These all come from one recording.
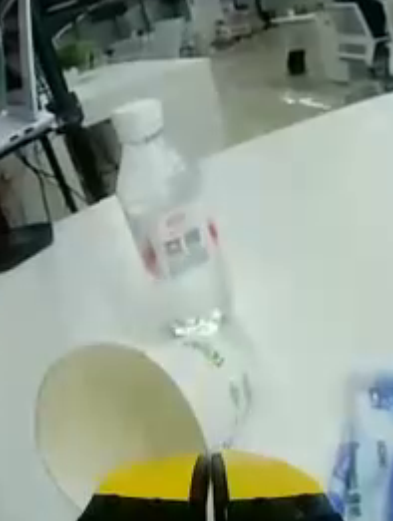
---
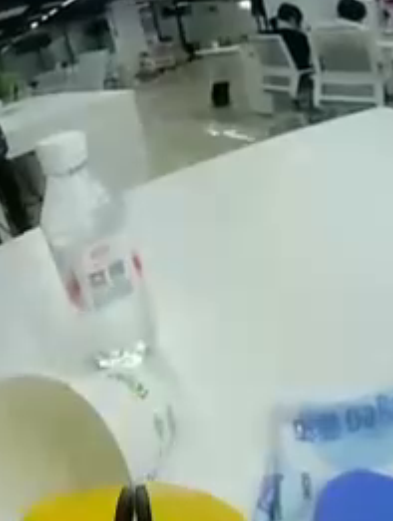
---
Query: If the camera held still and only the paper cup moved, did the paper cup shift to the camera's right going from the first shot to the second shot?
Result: No.
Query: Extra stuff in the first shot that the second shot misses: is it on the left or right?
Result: Left.
